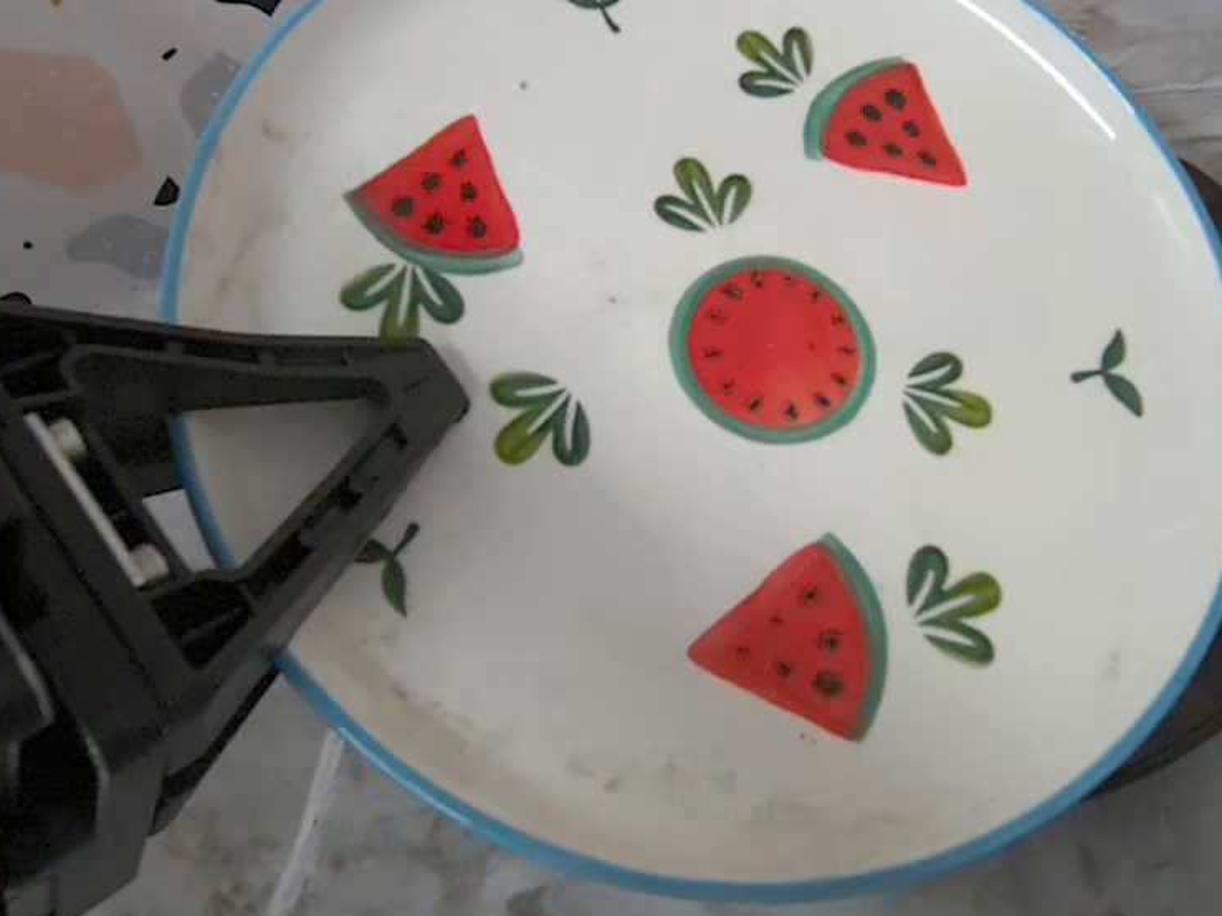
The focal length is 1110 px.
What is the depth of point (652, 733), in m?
0.189
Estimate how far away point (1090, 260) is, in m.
0.236
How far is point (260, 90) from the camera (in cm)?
21.6
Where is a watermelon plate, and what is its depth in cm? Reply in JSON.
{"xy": [720, 374], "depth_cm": 22.3}
